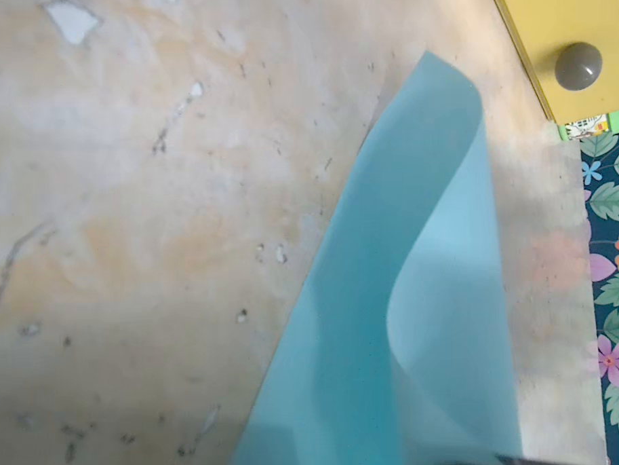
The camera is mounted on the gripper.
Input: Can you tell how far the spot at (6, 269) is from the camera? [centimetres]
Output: 6.5 centimetres, roughly.
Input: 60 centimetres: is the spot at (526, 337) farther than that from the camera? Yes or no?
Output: No
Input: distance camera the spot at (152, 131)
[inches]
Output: Estimated at 3.3 inches.
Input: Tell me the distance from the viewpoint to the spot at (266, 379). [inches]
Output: Maybe 3.8 inches.
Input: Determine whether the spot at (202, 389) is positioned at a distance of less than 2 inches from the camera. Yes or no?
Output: No
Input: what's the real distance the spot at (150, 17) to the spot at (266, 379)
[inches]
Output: The distance is about 2.8 inches.
